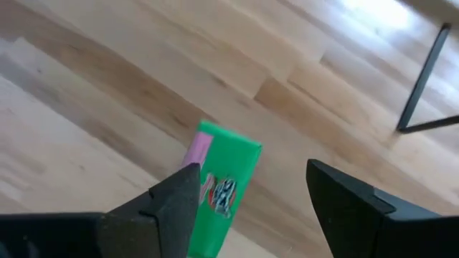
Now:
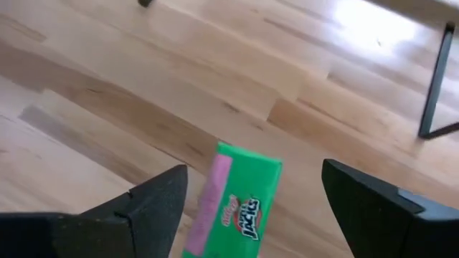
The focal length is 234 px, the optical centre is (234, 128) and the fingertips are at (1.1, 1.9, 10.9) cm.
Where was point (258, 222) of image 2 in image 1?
[232, 202]
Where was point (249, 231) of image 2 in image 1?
[222, 210]
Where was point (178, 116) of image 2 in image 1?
[163, 84]
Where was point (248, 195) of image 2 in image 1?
[225, 175]
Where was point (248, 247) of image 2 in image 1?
[219, 225]
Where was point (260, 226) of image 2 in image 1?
[233, 206]
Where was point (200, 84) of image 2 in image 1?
[190, 53]
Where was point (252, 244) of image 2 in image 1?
[223, 223]
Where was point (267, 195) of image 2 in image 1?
[244, 176]
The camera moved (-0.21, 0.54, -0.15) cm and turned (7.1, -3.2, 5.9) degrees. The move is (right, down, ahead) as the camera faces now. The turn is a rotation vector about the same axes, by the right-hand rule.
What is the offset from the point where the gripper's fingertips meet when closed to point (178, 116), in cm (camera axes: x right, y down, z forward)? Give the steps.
Same point in image 1: (163, 84)
Lens distortion: small
With the camera's turn undone = (163, 84) rotated by (-7.1, 3.2, -5.9) degrees = (175, 120)
Shift in y = 120 − 116 = 4 px, too small to triangulate
Depth by eye ≈ 27.3 cm
Right of the camera = (x − centre x) × depth / focal length = (178 − 234) × 27.3 / 234 = -6.5 cm
Down from the camera = (y − centre y) × depth / focal length = (116 − 128) × 27.3 / 234 = -1.4 cm
Offset = (right, down, depth) − fingertips = (-6.5, -1.4, 27.3) − (1.1, 1.9, 10.9) = (-7.6, -3.3, 16.4) cm
Would the fingertips close on that exact spot? no
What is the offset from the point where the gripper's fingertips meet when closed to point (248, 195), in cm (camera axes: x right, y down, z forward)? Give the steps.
Same point in image 1: (225, 175)
Lens distortion: small
With the camera's turn undone = (225, 175) rotated by (-7.1, 3.2, -5.9) degrees = (245, 206)
Shift in y = 206 − 195 = 11 px
Pixels from centre = 206 − 128 = 78 px
Depth = (focal length × move down − pixels from centre × move ahead) / shift = (234 × 0.54 − 78 × (-0.15)) / 11 = (126.36 − (-11.7)) / 11 = 138.06 / 11 = 12.6 cm
Right of the camera = (x − centre x) × depth / focal length = (248 − 234) × 12.6 / 234 = 0.8 cm
Down from the camera = (y − centre y) × depth / focal length = (195 − 128) × 12.6 / 234 = 3.6 cm
Offset = (right, down, depth) − fingertips = (0.8, 3.6, 12.6) − (1.1, 1.9, 10.9) = (-0.3, 1.7, 1.7) cm
Would the fingertips close on that exact spot? no
